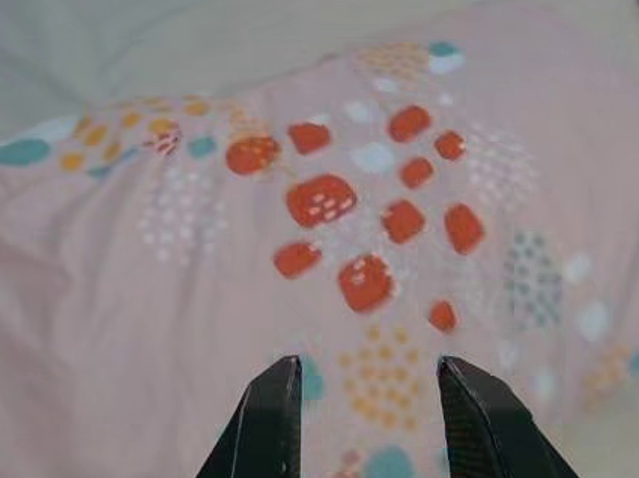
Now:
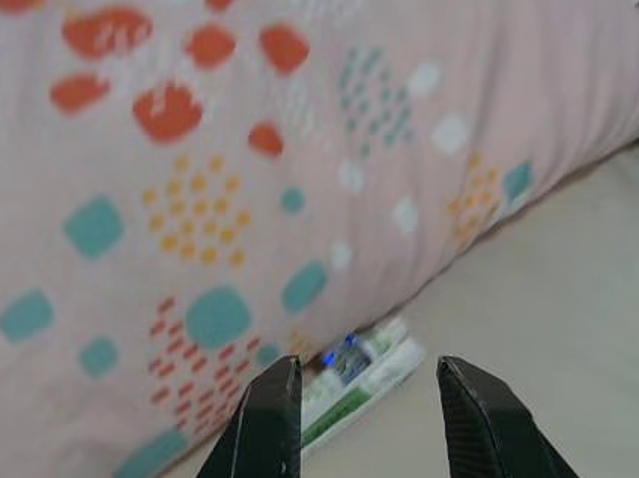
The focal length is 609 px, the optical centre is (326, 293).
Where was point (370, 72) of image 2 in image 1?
[533, 257]
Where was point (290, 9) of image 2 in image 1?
[470, 191]
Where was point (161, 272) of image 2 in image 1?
[349, 429]
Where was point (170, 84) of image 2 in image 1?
[368, 258]
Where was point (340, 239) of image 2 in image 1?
hidden
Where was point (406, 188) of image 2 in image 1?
[551, 364]
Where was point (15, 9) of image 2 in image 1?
[245, 169]
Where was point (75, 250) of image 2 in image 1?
hidden
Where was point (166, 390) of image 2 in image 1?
out of view
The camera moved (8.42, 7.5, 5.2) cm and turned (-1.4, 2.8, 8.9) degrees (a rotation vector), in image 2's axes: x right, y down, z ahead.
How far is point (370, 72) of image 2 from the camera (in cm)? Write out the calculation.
Match in image 1: (533, 257)
Lens distortion: small
Corrected for the turn = (533, 257) rotated by (1.4, -2.8, -8.9) degrees = (492, 214)
Shift in y = 214 - 72 = 142 px
Pixels from centre = 214 - 293 = -79 px
Depth = (focal length * move down - pixels from centre * move ahead) / shift = (609 * 7.5 - (-79) * 5.2) / 142 = (4567.5 - (-410.8)) / 142 = 4978.3 / 142 = 35.1 cm
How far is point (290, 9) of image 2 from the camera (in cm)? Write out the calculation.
Match in image 1: (470, 191)
Lens distortion: small
Corrected for the turn = (470, 191) rotated by (1.4, -2.8, -8.9) degrees = (421, 158)
Shift in y = 158 - 9 = 149 px
Pixels from centre = 158 - 293 = -135 px
Depth = (focal length * move down - pixels from centre * move ahead) / shift = (609 * 7.5 - (-135) * 5.2) / 149 = (4567.5 - (-702)) / 149 = 5269.5 / 149 = 35.4 cm
